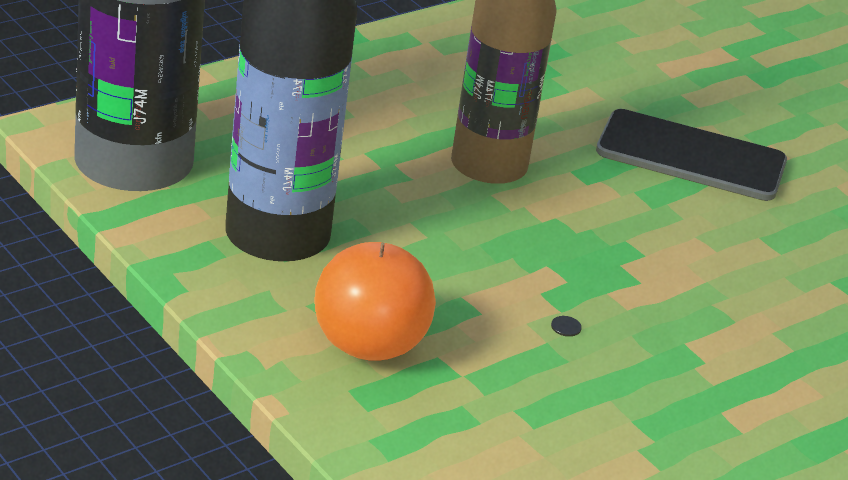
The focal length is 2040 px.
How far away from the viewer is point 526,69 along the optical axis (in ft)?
4.91

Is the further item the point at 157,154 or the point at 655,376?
the point at 157,154

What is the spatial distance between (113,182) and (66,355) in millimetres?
1013

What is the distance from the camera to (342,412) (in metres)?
1.31

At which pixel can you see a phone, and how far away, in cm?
[692, 154], 160.4 cm

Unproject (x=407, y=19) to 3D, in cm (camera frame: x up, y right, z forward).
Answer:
(18.8, -1.4, 174.1)

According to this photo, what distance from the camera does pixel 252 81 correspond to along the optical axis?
1364 millimetres

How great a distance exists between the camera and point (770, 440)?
1.34 meters

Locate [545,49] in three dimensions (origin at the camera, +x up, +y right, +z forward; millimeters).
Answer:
(140, 89, 1498)

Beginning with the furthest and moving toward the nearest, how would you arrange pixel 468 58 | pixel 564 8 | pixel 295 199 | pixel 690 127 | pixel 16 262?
pixel 16 262
pixel 564 8
pixel 690 127
pixel 468 58
pixel 295 199

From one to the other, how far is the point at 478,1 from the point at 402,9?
178.0cm

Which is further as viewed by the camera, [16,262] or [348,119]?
[16,262]

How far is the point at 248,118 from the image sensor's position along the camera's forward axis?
138.2 centimetres

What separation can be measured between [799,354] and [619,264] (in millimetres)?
148

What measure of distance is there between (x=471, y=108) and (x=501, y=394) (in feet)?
0.88

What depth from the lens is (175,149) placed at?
4.856ft

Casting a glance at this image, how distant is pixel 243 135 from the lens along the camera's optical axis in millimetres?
1393

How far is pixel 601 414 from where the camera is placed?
134.2cm
